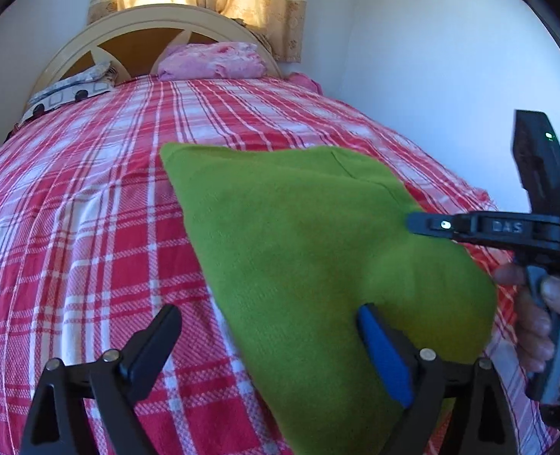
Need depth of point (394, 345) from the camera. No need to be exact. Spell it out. Seven centimetres
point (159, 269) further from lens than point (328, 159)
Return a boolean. False
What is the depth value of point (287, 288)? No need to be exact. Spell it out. Eleven centimetres
